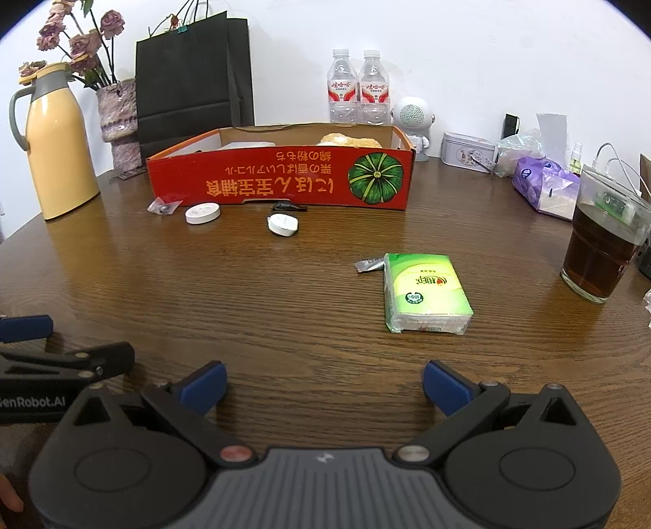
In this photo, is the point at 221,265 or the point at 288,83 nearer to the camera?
the point at 221,265

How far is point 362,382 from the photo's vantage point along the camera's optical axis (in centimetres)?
15.3

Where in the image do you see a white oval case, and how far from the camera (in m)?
[283,225], 0.272 m

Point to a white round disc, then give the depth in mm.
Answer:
[203, 213], 308 mm

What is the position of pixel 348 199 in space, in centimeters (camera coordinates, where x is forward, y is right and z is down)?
(32.4, 2.3, -10.4)

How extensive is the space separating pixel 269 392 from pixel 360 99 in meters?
0.57

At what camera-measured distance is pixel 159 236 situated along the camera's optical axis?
0.945 feet

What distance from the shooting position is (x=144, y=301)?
204 millimetres

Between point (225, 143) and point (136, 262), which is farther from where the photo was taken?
point (225, 143)

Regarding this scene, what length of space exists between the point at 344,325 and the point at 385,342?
1.09 inches

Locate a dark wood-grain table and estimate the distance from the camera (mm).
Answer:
(284, 309), 199 mm

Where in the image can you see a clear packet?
(164, 206)

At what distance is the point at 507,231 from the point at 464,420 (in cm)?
31.0

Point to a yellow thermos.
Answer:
(56, 147)

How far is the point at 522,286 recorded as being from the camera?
0.22m

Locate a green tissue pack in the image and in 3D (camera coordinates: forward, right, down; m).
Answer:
(425, 292), at (0.180, 0.060, 0.000)

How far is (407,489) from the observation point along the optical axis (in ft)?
0.15

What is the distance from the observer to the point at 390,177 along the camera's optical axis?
0.988ft

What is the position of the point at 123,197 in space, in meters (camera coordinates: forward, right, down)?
(0.420, -0.355, -0.166)

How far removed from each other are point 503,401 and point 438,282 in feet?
0.40

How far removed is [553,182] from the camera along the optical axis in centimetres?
32.9

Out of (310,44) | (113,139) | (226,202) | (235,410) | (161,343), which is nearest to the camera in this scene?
(235,410)

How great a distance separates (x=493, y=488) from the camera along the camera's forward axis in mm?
41
